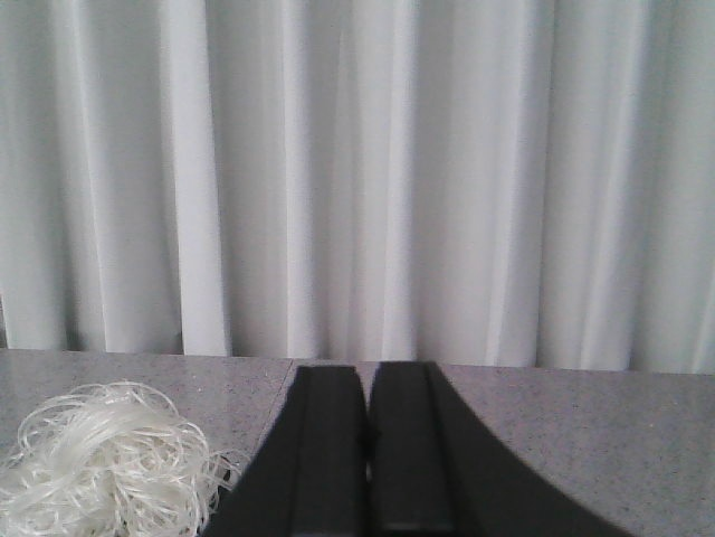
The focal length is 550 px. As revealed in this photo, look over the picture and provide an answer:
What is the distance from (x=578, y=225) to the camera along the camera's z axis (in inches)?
27.61

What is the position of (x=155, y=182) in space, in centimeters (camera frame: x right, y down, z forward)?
(-26.8, -9.8, 74.7)

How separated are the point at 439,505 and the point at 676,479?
549 millimetres

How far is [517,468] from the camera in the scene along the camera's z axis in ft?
0.242

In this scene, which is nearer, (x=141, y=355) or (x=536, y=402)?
(x=536, y=402)

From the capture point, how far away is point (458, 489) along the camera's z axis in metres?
0.072

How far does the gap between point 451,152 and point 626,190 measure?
0.213 meters

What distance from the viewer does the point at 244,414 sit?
61.4 centimetres

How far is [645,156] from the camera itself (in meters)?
0.665

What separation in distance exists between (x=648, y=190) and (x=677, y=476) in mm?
335

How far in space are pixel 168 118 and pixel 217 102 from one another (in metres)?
0.077

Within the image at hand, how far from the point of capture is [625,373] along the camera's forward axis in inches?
28.24

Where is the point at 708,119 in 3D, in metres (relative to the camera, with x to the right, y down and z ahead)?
(0.418, -0.160, 0.653)

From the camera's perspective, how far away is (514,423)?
600mm

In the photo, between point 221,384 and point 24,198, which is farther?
point 24,198

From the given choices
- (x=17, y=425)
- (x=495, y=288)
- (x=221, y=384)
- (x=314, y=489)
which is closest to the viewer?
(x=314, y=489)

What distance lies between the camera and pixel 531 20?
0.621 meters

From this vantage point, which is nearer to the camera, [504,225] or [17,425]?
[17,425]

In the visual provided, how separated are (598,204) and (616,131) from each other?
8.9 cm

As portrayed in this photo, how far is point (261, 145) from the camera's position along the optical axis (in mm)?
724

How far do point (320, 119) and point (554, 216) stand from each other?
324 mm

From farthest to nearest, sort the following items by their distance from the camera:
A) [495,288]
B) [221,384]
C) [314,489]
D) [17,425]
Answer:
[495,288] → [221,384] → [17,425] → [314,489]

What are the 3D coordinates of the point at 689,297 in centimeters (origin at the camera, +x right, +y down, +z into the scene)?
(43.0, 5.3, 71.1)
